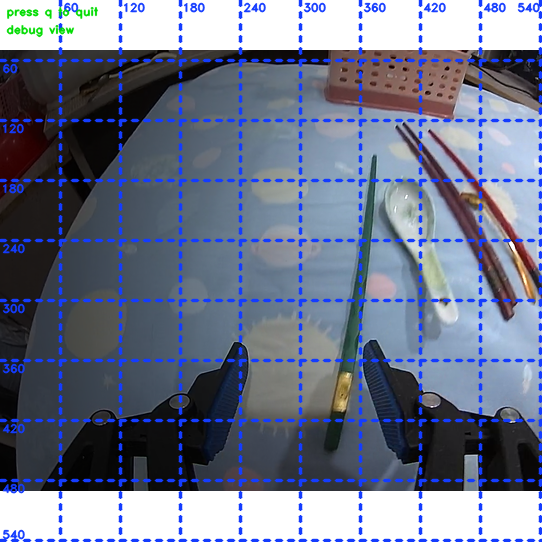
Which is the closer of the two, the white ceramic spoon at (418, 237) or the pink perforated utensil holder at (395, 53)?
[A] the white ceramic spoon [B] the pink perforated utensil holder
[A]
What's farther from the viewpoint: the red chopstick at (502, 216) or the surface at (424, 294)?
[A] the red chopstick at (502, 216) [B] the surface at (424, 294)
[A]
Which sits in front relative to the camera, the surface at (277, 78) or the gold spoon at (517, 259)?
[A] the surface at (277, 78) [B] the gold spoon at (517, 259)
[B]
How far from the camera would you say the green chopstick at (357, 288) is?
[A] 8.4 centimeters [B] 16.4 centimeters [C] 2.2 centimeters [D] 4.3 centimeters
[B]
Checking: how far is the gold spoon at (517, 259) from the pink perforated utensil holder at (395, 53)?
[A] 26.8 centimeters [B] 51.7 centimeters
[A]
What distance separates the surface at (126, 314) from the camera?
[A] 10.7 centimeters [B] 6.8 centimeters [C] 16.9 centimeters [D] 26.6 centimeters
[C]
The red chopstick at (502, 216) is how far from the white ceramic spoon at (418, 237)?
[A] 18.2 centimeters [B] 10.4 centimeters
[B]
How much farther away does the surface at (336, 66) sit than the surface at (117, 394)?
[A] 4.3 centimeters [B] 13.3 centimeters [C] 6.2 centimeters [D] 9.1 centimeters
[B]
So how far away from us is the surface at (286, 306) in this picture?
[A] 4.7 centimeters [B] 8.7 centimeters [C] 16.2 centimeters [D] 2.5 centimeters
[C]
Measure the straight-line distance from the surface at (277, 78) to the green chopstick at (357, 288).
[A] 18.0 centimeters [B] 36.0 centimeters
[B]
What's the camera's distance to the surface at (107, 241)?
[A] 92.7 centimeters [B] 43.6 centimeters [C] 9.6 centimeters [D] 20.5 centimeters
[D]
